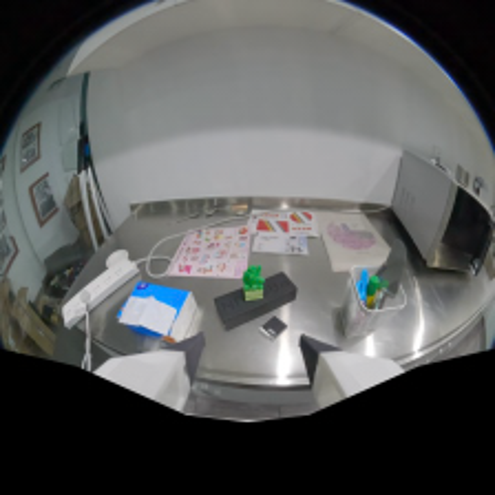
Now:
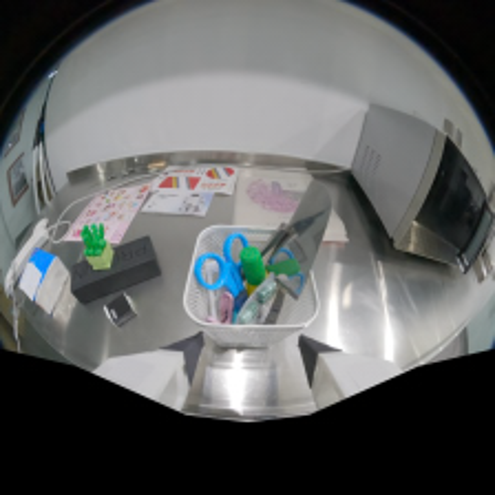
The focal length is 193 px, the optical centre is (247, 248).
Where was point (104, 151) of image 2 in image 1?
[180, 189]
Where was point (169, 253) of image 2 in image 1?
[294, 283]
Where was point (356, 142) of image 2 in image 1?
[394, 183]
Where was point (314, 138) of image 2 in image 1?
[365, 184]
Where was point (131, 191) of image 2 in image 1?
[230, 231]
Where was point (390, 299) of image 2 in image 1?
[425, 300]
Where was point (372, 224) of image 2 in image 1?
[411, 250]
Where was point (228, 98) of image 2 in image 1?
[302, 152]
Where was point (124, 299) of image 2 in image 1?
[278, 320]
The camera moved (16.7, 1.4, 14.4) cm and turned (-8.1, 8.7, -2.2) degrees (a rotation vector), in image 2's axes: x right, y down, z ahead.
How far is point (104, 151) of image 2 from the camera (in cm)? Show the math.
Match in image 1: (180, 189)
Lens distortion: too large to triangulate
Depth by eye: about 49.3 cm
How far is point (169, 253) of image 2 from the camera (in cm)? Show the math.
Match in image 1: (294, 283)
Lens distortion: too large to triangulate
Depth by eye: about 30.0 cm
